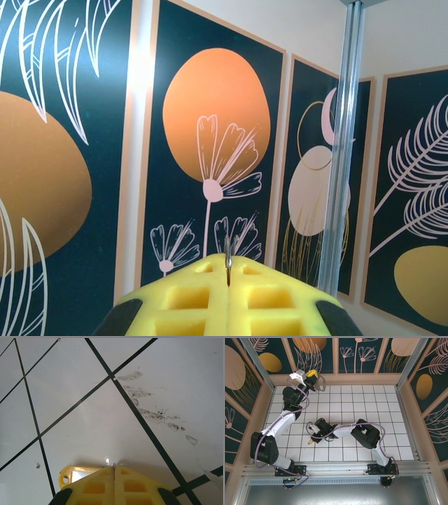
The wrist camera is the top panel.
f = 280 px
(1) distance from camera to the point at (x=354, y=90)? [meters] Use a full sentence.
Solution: From the viewpoint of this photo, the point at (x=354, y=90) is 0.775 meters away.
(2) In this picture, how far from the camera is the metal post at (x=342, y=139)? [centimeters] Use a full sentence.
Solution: Along the camera's viewing axis, the metal post at (x=342, y=139) is 78.8 centimeters out.
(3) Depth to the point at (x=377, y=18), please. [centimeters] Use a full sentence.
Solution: The range from the camera to the point at (x=377, y=18) is 74.0 centimeters.
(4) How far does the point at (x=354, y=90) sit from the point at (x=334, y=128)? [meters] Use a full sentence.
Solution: The actual distance between the point at (x=334, y=128) and the point at (x=354, y=90) is close to 0.118 meters.
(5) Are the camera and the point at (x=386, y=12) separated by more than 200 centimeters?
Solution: Nope.
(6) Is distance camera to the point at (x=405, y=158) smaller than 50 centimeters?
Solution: Nope.
